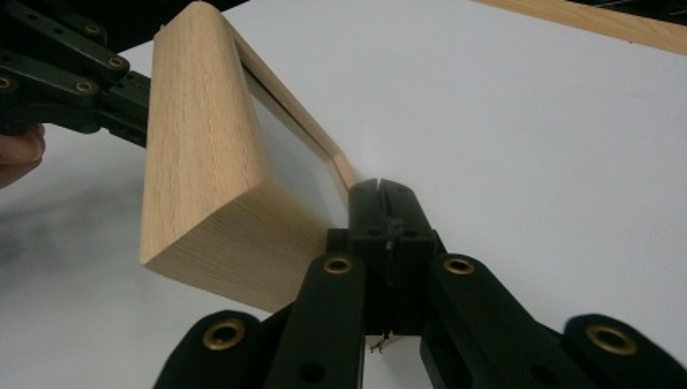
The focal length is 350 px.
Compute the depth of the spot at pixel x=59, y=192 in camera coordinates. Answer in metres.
0.261
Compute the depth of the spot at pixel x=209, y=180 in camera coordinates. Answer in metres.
0.069
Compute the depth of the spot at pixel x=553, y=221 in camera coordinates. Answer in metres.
0.192
